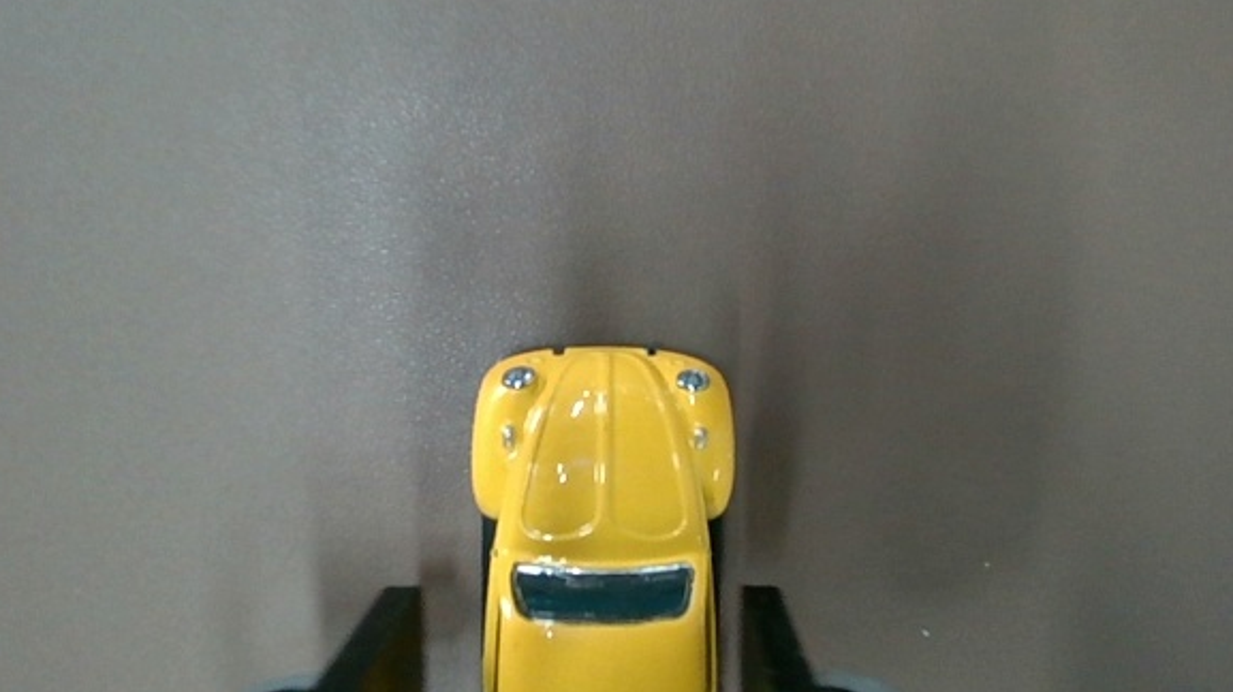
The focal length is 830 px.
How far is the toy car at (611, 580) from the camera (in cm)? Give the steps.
Actual span ≈ 3.7 cm
Opposite edges: (488, 580), (712, 580)
Span in the image = 712 - 488 = 224 px
Distance from the camera = focal length × actual span / span in the image = 830 × 3.7 / 224 = 13.7 cm
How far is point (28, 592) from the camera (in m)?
0.159
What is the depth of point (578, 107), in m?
0.159
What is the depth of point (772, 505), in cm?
16.5
